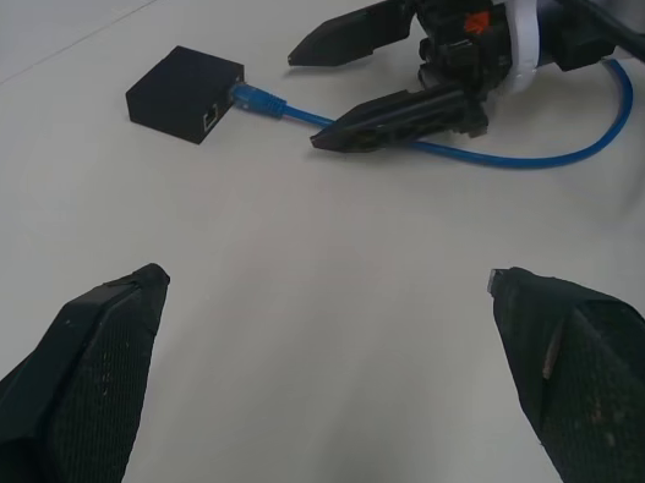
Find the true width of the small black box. Roughly 48 mm
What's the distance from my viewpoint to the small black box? Roughly 250 mm
